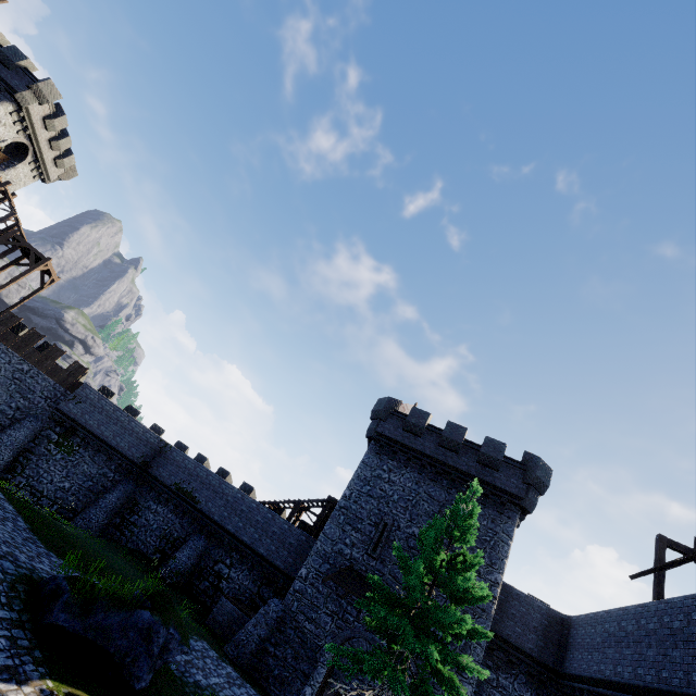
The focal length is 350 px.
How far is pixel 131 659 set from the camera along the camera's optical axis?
9469 mm

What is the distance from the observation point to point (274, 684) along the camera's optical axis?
16.6 metres

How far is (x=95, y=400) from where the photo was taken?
28.3 metres

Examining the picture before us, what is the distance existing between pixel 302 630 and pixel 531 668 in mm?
11925

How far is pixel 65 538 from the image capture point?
55.1 feet

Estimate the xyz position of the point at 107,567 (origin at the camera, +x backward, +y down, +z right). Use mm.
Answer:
(-16953, 10675, -11735)

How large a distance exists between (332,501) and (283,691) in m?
10.5

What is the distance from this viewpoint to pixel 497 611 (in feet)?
63.8

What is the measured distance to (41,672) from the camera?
26.3 ft

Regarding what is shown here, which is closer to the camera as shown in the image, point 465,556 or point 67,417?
point 465,556

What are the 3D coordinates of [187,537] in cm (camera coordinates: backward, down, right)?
(-2533, 1381, -1167)

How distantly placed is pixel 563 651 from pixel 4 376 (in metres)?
40.1

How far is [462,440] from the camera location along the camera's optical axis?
2252cm

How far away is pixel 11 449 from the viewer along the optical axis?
24766 millimetres

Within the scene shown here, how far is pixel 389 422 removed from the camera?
24625mm

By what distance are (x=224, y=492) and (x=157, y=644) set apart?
17241mm

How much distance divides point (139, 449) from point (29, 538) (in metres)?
15.6

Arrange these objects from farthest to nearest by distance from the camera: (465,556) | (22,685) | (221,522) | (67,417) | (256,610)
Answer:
(67,417), (221,522), (256,610), (465,556), (22,685)

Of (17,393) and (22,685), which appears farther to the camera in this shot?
(17,393)

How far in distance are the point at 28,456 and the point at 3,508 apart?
13771mm

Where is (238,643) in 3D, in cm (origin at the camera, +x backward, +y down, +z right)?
(-1755, 1489, -551)

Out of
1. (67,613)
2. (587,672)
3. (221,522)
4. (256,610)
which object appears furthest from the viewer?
(221,522)

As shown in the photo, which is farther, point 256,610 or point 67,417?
point 67,417
